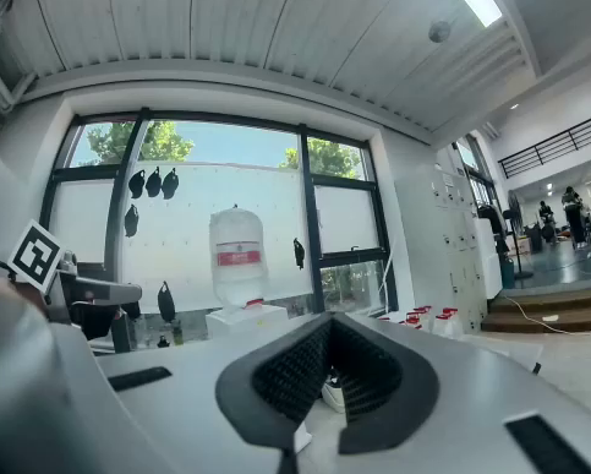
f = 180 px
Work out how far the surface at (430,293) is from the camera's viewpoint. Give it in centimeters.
148.7
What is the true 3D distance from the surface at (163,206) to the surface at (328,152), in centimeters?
185.6
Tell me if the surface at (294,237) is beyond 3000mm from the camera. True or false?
false
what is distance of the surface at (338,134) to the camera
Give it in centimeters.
215.7
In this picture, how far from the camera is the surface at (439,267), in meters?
1.383
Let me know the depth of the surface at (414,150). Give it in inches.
86.0
